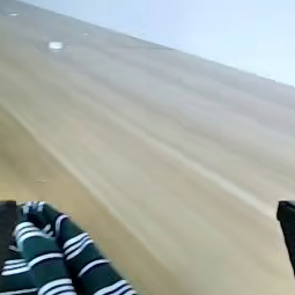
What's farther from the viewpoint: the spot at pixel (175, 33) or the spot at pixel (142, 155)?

spot at pixel (175, 33)

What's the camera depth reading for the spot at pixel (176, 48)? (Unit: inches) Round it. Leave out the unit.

31

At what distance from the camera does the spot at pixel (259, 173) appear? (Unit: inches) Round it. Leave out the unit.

14

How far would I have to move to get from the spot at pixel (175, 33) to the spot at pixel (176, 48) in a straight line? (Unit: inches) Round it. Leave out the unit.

1

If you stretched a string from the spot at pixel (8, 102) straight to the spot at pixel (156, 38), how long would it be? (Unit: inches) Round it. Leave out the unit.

18

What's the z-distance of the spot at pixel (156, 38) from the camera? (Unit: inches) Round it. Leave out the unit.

32

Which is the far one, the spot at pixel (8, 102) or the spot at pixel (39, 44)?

spot at pixel (39, 44)

